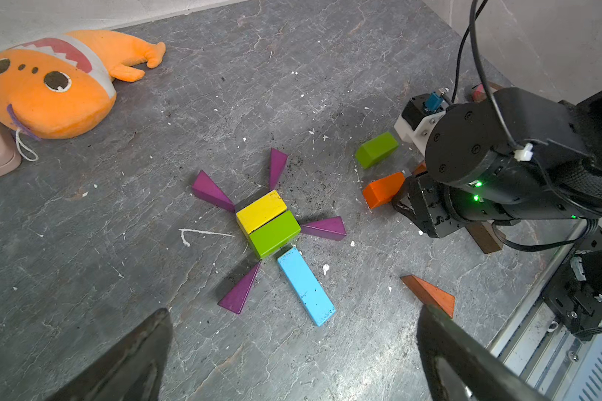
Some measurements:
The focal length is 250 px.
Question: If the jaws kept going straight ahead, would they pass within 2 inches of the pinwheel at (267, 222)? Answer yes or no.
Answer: no

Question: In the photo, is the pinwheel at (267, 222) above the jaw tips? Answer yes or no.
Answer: Yes.

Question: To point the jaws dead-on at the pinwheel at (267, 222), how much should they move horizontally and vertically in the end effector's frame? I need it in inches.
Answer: Move the gripper 1.3 inches left and 3.6 inches down.

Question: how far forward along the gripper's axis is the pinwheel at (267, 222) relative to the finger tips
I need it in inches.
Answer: 7.7 inches along the approach axis.

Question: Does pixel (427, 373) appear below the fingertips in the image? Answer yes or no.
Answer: Yes.

